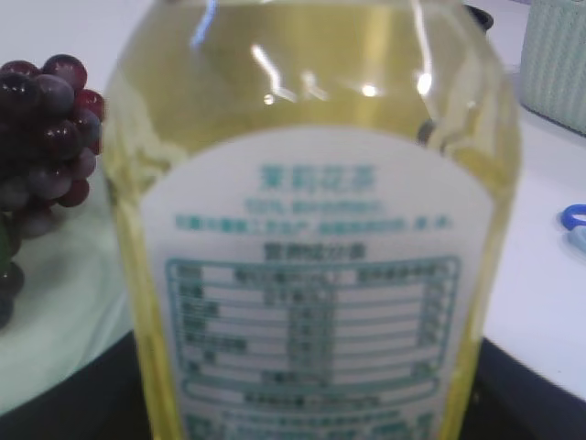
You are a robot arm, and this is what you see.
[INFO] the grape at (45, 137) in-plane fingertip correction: 11.2 centimetres left, 3.2 centimetres up
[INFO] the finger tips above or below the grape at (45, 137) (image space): below
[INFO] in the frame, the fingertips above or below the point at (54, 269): below
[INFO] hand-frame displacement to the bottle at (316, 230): 0.0 centimetres right, 5.4 centimetres up, 5.0 centimetres back
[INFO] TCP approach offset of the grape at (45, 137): 9.6 centimetres
